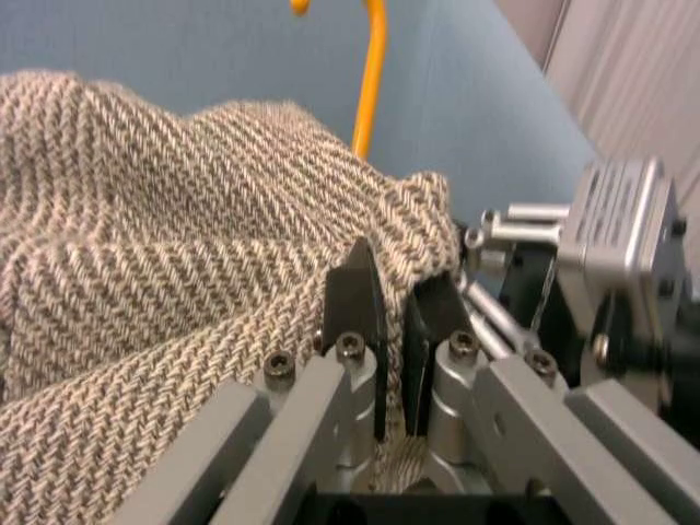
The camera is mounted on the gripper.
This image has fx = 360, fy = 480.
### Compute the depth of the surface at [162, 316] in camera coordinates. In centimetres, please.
Somewhere near 13.0 centimeters.

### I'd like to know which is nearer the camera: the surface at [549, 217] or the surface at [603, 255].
It's the surface at [603, 255].

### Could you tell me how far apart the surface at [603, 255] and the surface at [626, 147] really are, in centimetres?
Straight line: 96.1 centimeters.

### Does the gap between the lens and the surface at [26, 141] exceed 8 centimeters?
yes

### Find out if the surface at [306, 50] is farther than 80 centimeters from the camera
no

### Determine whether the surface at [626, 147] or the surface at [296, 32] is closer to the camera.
The surface at [296, 32] is in front.

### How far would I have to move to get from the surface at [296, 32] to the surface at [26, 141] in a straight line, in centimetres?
I'd say 47.1 centimeters.

